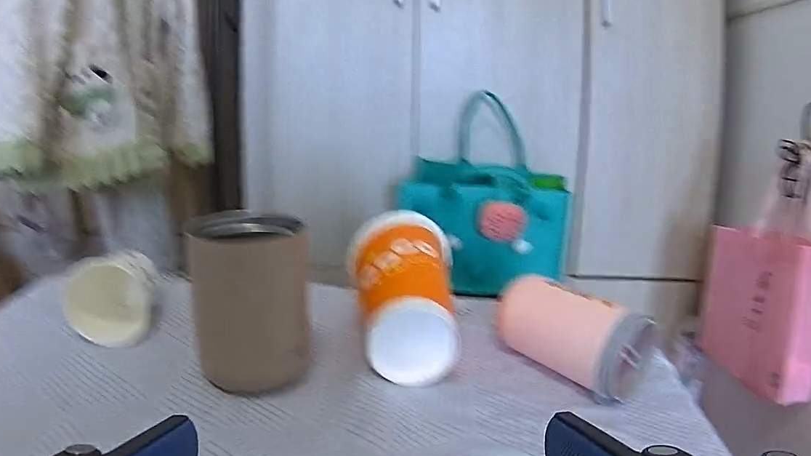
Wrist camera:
**If the image were flipped so that left becomes right, which side of the tan tumbler would the orange cup be on, left or right? Format: JSON**
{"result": "left"}

**Moving the tan tumbler which way, right or left, would make it more off-centre in the picture? Format: JSON**
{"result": "left"}

